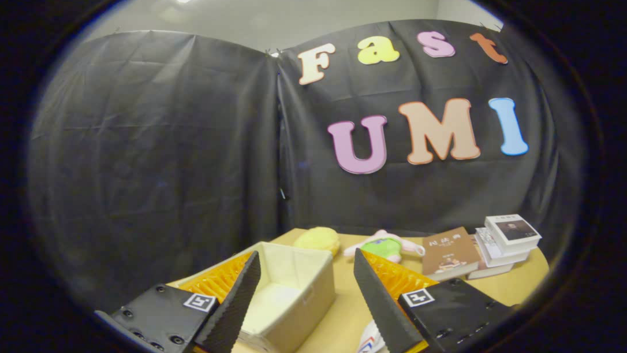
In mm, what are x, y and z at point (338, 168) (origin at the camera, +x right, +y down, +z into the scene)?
(138, -52, 1056)

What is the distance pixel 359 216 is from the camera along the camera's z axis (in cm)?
100.8

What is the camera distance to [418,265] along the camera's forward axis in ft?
1.55

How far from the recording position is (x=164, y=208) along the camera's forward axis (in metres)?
0.60

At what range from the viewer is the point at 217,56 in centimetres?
87.6

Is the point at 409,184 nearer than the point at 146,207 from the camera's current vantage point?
No

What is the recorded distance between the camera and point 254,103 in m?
1.10

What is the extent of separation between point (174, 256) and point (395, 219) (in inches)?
42.64

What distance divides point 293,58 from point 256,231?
141.5 cm

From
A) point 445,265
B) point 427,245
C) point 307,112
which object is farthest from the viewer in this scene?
point 307,112

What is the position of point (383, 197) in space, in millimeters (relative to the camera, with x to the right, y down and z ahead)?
(362, 121, 926)

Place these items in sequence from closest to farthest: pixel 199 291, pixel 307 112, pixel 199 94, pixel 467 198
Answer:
pixel 199 291 → pixel 467 198 → pixel 199 94 → pixel 307 112

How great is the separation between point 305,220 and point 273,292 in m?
0.78

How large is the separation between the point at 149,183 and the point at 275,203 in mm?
719

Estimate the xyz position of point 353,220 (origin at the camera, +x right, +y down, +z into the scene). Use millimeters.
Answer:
(225, 284, 1030)

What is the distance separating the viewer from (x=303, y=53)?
1117 millimetres

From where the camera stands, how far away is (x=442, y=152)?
2.391ft

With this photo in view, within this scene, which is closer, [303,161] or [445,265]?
[445,265]

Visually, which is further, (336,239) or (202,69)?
(202,69)

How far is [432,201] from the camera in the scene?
2.559 ft

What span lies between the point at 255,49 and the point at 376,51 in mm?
978

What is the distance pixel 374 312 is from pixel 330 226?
1.06 m

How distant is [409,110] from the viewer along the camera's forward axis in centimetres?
79.6
